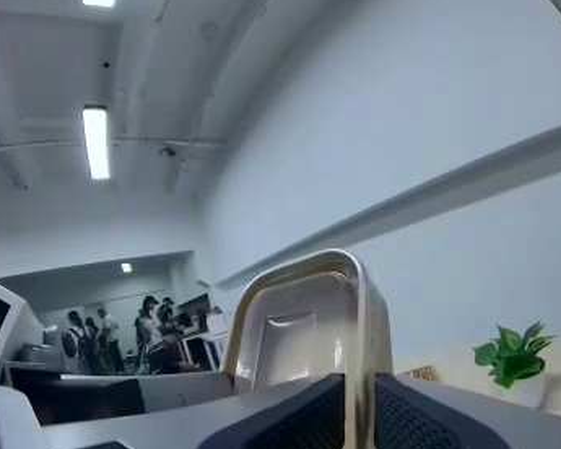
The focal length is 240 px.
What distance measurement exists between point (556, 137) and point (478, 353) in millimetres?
1019

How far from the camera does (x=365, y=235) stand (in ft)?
5.083

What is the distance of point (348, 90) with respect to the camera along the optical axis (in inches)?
57.52

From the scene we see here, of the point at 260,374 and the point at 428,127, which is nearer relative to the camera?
the point at 260,374

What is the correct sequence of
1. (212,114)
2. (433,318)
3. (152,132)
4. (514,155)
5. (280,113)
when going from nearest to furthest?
(514,155)
(433,318)
(280,113)
(212,114)
(152,132)

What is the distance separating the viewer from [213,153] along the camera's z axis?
342.2 cm

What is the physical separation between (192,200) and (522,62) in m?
4.516

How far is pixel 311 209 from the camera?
1.806 metres

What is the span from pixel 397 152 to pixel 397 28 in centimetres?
76.7

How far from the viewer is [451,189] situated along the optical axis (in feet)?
3.425

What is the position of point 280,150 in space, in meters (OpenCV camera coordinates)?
(-0.016, -0.628, 2.129)

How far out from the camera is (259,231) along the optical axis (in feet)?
8.238

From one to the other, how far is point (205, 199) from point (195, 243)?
0.768 meters

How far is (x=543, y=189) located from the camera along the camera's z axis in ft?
2.139

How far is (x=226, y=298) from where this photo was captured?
376.5cm

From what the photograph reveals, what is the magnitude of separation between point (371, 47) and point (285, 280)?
5.491 feet

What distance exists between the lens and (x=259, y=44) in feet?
6.402

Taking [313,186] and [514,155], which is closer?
[514,155]

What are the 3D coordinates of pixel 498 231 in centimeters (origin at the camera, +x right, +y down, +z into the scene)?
(98.3, 1.2, 83.3)

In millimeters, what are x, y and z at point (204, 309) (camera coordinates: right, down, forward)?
(-1499, 1566, 4676)

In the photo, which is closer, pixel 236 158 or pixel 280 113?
pixel 280 113

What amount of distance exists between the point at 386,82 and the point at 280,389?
1.537 meters

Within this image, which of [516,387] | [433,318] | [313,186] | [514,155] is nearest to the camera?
[516,387]
